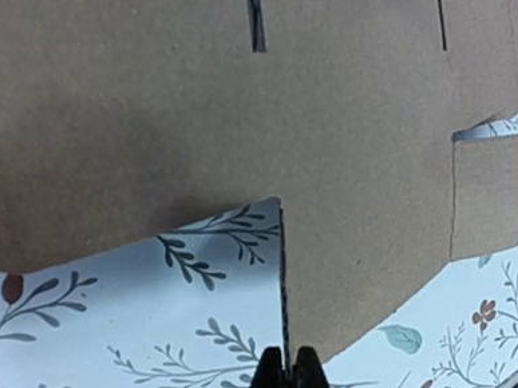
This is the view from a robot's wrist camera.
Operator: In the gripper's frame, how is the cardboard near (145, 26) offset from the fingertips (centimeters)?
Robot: left 3.0 cm, up 6.9 cm, forward 2.9 cm
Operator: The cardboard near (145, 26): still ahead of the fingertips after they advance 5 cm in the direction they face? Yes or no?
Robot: no
